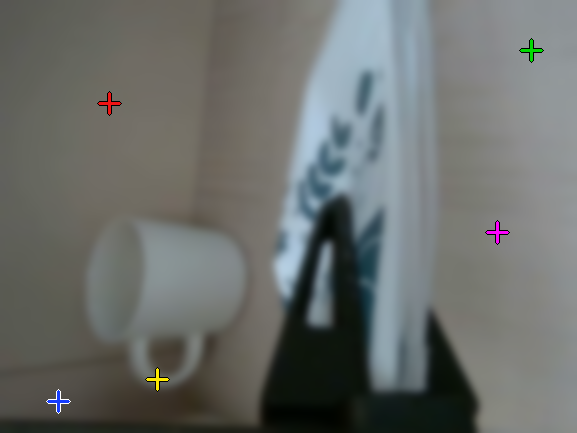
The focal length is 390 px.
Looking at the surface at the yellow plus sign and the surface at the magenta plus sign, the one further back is the surface at the yellow plus sign.
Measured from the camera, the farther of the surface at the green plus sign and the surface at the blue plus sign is the surface at the blue plus sign.
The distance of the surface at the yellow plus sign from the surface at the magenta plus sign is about twenty-five centimetres.
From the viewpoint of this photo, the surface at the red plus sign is thirty-six centimetres away.
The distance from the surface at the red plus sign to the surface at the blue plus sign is twenty-five centimetres.
